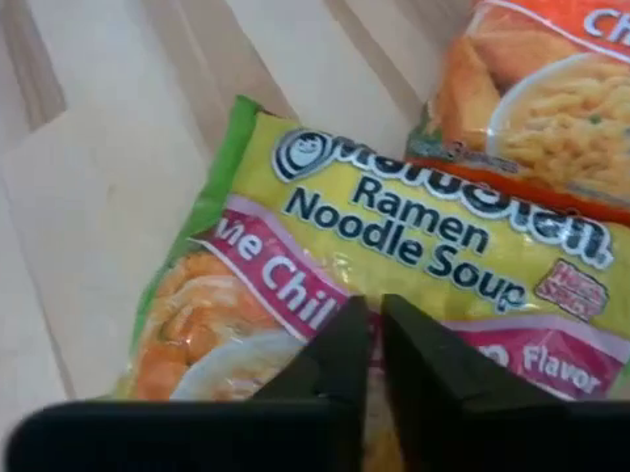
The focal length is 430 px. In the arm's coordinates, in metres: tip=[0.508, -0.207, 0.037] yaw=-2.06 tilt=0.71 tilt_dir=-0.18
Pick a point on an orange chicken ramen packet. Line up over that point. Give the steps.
Orange chicken ramen packet: pixel (612, 91)
Where the gripper would land: (399, 330)
Offset right in the image ≈ 0.066 m
Offset up in the image ≈ 0.059 m
Image right, in the arm's axes = (cos(yaw), sin(yaw)) = (cos(-2.06), sin(-2.06)) = (-0.470, -0.883)
Image up, in the arm's axes = (-sin(yaw), cos(yaw)) = (0.883, -0.470)
Move = offset right * image right + offset up * image up = 0.066 * (-0.470, -0.883) + 0.059 * (0.883, -0.470) = (0.021, -0.086) m
New position = tip + move = (0.508, -0.207) + (0.021, -0.086) = (0.529, -0.293) m
Length of the move = sqrt(0.021^2 + (-0.086)^2) = 0.089 m
Lined up before moving (within 0.02 m)? 0.089 >= 0.02, so no
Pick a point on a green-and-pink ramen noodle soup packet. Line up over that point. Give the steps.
Green-and-pink ramen noodle soup packet: pixel (444, 243)
Where the gripper would land: (399, 330)
Offset right in the image ≈ 0.018 m
Offset up in the image ≈ 0.017 m
Image right, in the arm's axes = (cos(yaw), sin(yaw)) = (cos(-2.06), sin(-2.06)) = (-0.470, -0.883)
Image up, in the arm's axes = (-sin(yaw), cos(yaw)) = (0.883, -0.470)
Move = offset right * image right + offset up * image up = 0.018 * (-0.470, -0.883) + 0.017 * (0.883, -0.470) = (0.007, -0.024) m
New position = tip + move = (0.508, -0.207) + (0.007, -0.024) = (0.515, -0.231) m
Length of the move = sqrt(0.007^2 + (-0.024)^2) = 0.025 m
Lined up before moving (within 0.02 m)? 0.025 >= 0.02, so no
